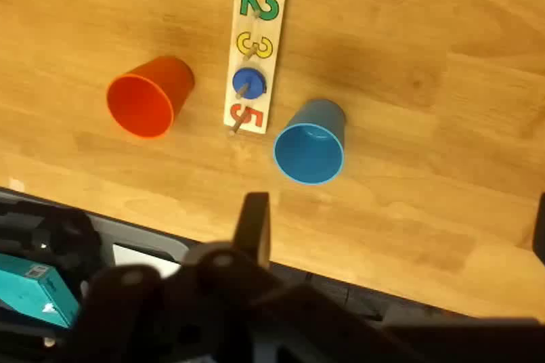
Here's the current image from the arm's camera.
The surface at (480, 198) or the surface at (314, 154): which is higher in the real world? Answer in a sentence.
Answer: It's the surface at (314, 154).
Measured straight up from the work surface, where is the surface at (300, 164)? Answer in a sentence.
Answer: Its height is 6.1 cm.
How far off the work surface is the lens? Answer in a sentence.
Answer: It's 52.2 cm up.
